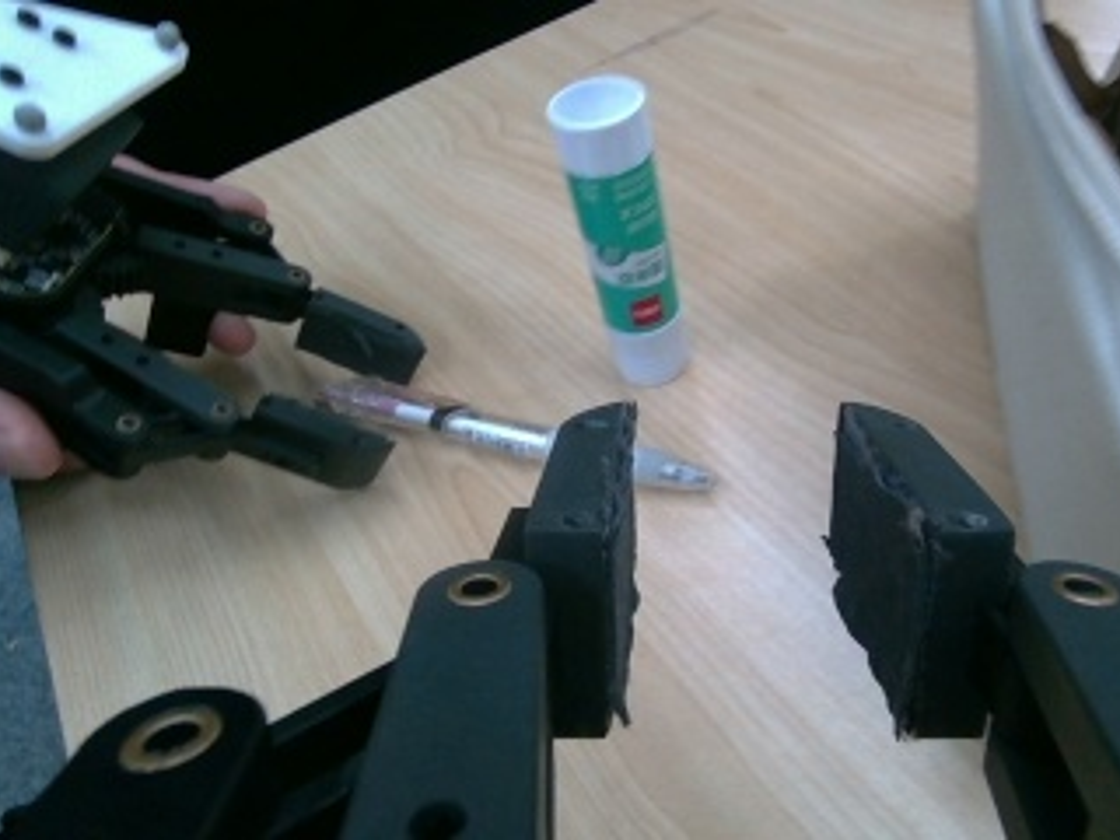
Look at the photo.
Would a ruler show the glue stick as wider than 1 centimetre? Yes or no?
Yes.
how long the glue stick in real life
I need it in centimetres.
9.6
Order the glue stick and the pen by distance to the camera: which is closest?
glue stick
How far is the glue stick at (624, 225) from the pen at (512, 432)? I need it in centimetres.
7.7
